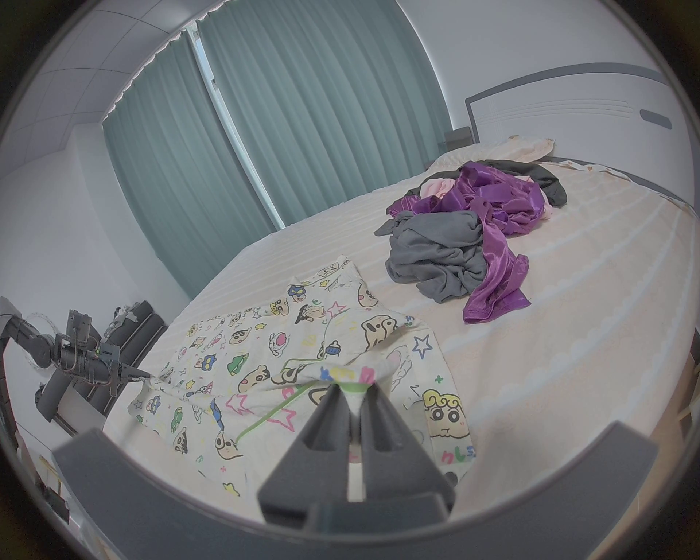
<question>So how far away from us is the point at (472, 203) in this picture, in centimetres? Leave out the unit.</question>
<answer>21.8</answer>
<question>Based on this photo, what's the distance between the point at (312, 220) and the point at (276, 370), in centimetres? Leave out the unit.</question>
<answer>96.8</answer>
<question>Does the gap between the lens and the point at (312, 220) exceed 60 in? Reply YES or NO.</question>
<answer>NO</answer>
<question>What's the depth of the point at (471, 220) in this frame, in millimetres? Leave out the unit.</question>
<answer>191</answer>
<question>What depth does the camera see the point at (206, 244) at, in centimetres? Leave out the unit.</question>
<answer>161.4</answer>
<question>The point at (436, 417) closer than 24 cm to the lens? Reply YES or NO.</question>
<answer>YES</answer>
